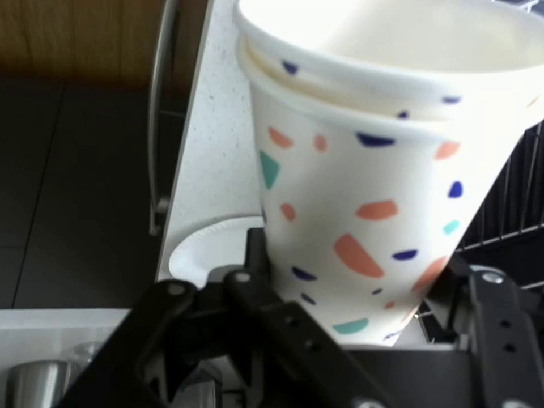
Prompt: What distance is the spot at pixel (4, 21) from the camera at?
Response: About 48 inches

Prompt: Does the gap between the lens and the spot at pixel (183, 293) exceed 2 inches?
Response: Yes

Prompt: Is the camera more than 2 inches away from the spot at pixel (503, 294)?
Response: Yes

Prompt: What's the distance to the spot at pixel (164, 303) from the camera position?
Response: About 4 inches

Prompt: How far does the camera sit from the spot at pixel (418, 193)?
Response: About 4 inches

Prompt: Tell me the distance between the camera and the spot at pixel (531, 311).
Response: About 5 inches

